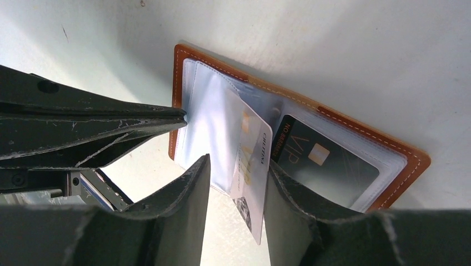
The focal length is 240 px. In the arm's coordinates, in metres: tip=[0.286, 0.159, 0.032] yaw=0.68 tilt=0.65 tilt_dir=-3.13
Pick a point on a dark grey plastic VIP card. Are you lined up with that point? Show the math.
Dark grey plastic VIP card: pixel (316, 160)
Spot straight below the gripper: (241, 153)
Offset right in the image ≈ 0.047 m
Offset up in the image ≈ 0.012 m, ignoring height (the point only appears below the landing spot because of the viewpoint)
Image right, in the arm's axes = (cos(yaw), sin(yaw)) = (cos(0.68), sin(0.68)) = (0.778, 0.629)
Image up, in the arm's axes = (-sin(yaw), cos(yaw)) = (-0.629, 0.778)
Move = offset right * image right + offset up * image up = 0.047 * (0.778, 0.629) + 0.012 * (-0.629, 0.778) = (0.029, 0.039) m
Target = tip + move = (0.286, 0.159) + (0.029, 0.039) = (0.315, 0.198) m
Distance to move = sqrt(0.029^2 + 0.039^2) = 0.049 m
Lined up (within 0.02 m)? 0.049 >= 0.02, so no
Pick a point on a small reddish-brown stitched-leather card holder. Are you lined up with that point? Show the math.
Small reddish-brown stitched-leather card holder: pixel (352, 163)
Spot straight below the gripper: (241, 153)
Offset right in the image ≈ 0.064 m
Offset up in the image ≈ 0.017 m, ignoring height (the point only appears below the landing spot because of the viewpoint)
Image right, in the arm's axes = (cos(yaw), sin(yaw)) = (cos(0.68), sin(0.68)) = (0.778, 0.629)
Image up, in the arm's axes = (-sin(yaw), cos(yaw)) = (-0.629, 0.778)
Move = offset right * image right + offset up * image up = 0.064 * (0.778, 0.629) + 0.017 * (-0.629, 0.778) = (0.039, 0.053) m
Target = tip + move = (0.286, 0.159) + (0.039, 0.053) = (0.325, 0.212) m
Distance to move = sqrt(0.039^2 + 0.053^2) = 0.066 m
Lined up (within 0.02 m)? 0.066 >= 0.02, so no
